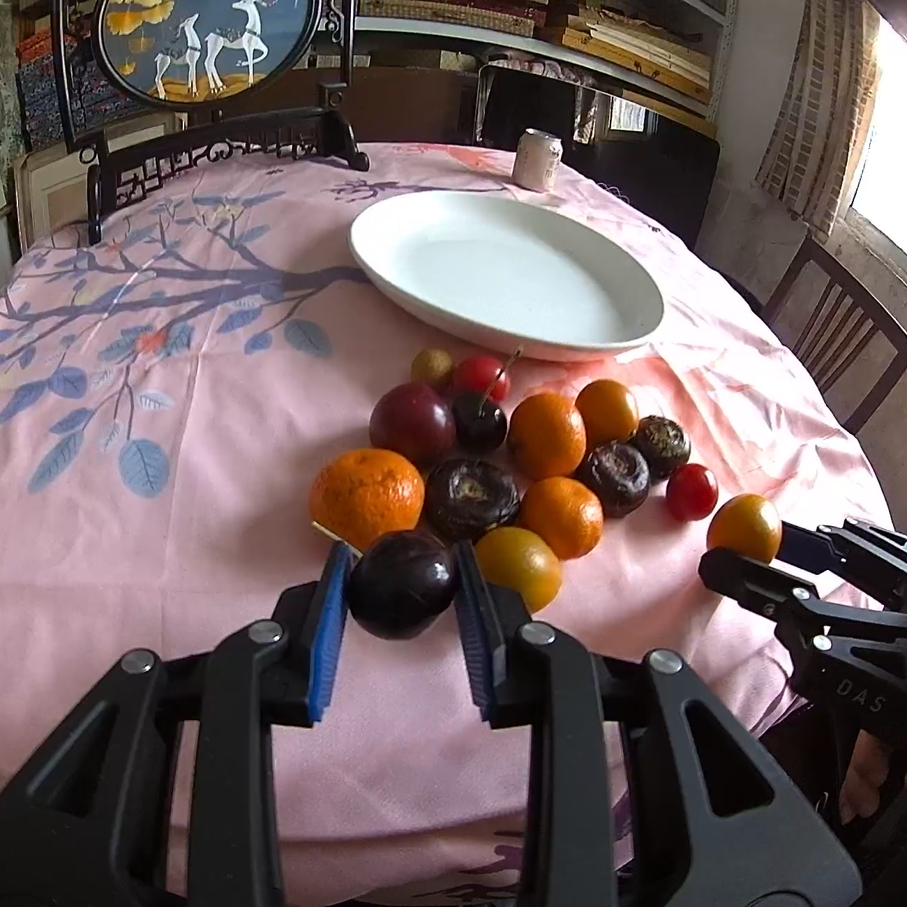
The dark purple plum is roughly 1.2 in across.
